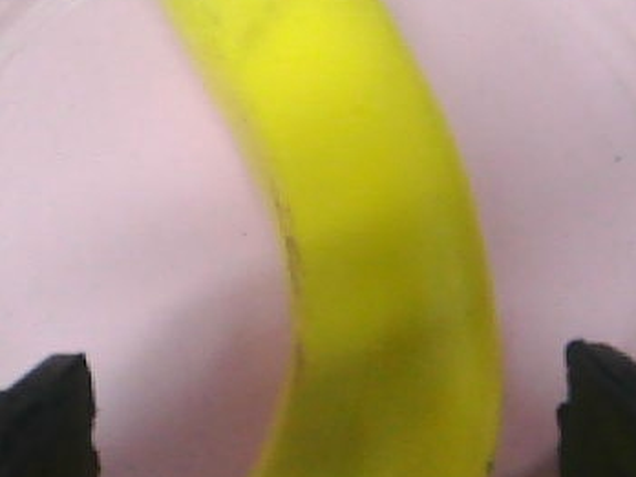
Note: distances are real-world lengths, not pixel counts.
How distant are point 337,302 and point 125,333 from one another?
61 millimetres

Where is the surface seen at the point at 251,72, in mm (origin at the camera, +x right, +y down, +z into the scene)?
(-12, -29, 155)

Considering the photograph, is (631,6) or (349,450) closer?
(349,450)

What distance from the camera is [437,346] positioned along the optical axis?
0.461 ft

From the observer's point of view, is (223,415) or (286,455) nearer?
(286,455)

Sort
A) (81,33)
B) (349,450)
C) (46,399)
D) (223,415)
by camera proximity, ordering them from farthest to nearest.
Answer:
(81,33) → (223,415) → (349,450) → (46,399)

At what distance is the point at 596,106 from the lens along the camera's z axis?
192mm

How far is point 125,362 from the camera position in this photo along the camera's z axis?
0.184 m

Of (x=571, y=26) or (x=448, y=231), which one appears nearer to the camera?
(x=448, y=231)

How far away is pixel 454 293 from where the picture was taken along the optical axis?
0.472 ft

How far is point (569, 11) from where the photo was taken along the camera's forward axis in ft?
0.642

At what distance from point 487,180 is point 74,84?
9.4 cm

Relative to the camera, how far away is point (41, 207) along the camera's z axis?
19.5 centimetres

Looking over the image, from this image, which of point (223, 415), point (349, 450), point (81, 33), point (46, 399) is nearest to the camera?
point (46, 399)

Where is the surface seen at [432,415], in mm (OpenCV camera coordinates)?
(17, 27, 138)

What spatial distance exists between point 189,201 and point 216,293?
0.021 meters

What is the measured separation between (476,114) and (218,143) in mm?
57

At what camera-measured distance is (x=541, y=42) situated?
198 millimetres

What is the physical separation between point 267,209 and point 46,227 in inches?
1.86

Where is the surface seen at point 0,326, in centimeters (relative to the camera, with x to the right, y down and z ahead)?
(-6.5, 1.8, 18.7)

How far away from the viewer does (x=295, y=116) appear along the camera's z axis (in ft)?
0.492

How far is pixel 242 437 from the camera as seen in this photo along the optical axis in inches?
7.00

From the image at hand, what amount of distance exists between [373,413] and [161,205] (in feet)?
0.259
